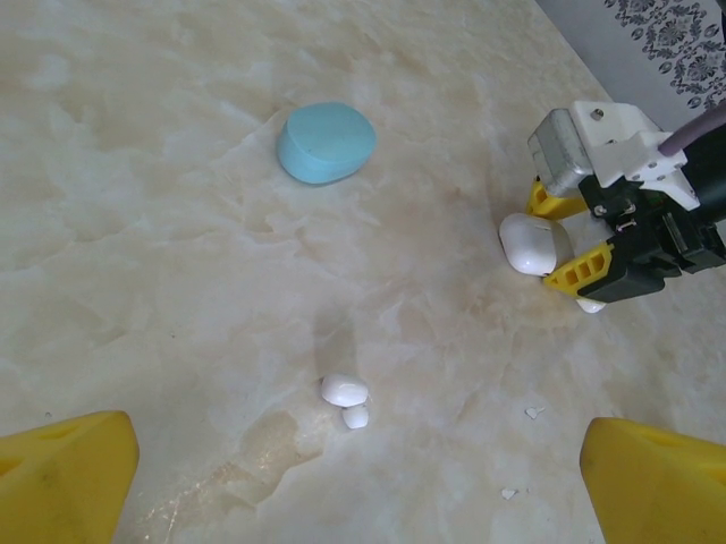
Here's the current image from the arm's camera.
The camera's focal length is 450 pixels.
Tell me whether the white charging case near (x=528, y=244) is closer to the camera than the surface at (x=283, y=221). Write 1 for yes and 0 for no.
0
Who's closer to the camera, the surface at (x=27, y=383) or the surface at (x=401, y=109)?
The surface at (x=27, y=383)
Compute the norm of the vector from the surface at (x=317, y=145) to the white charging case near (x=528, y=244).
About 15.8 centimetres
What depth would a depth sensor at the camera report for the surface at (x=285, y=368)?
About 20.1 centimetres
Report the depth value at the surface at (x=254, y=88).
About 27.0 centimetres
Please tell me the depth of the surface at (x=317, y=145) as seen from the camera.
About 23.9 centimetres
